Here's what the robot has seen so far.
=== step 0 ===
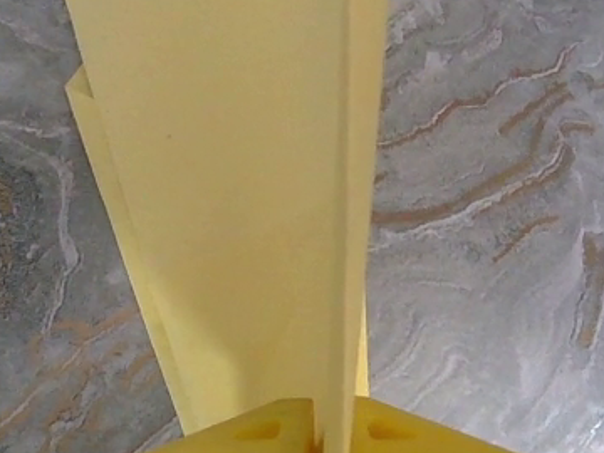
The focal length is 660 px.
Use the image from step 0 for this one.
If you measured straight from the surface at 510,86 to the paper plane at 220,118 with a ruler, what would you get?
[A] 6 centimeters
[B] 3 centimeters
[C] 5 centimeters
A
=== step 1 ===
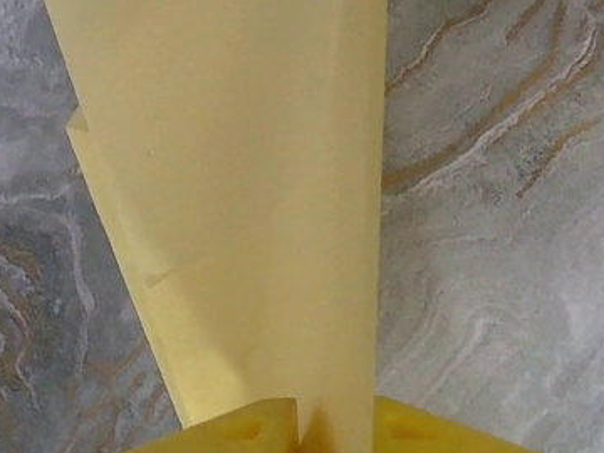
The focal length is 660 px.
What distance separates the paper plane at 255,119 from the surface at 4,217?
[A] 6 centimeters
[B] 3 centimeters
A
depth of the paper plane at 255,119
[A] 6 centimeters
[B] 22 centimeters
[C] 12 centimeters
C
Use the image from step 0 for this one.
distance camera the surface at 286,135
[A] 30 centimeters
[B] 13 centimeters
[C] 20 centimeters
B
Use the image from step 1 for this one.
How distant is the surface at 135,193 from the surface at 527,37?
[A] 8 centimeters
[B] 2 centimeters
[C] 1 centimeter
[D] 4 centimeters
A
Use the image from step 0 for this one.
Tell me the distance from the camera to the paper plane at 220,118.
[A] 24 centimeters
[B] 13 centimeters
B
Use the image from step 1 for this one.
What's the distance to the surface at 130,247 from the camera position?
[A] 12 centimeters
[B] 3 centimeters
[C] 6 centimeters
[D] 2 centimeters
A
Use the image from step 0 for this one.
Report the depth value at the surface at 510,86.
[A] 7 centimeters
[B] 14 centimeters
B
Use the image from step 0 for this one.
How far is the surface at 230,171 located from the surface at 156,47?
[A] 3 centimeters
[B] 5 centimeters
A
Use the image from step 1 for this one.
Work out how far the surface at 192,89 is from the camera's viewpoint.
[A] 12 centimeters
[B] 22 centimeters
A
